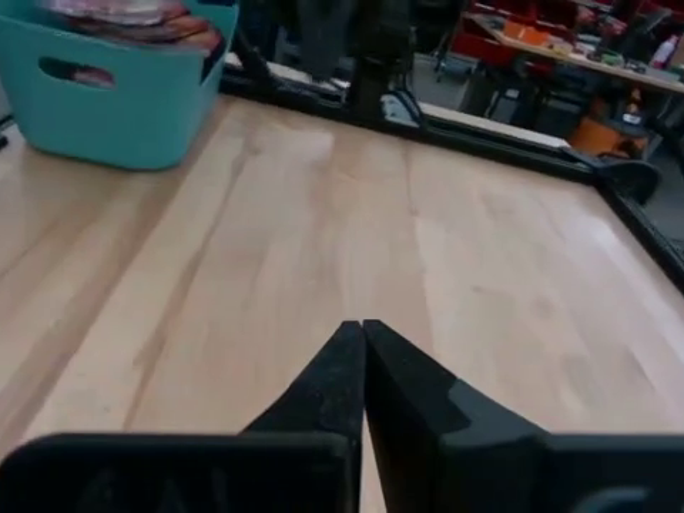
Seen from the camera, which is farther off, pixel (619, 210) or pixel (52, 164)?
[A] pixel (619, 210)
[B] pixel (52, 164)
A
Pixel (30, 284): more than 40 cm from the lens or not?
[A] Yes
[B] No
B
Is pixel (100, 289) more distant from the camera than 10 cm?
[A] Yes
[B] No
A
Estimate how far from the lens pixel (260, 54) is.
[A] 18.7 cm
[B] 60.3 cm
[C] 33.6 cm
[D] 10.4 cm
B
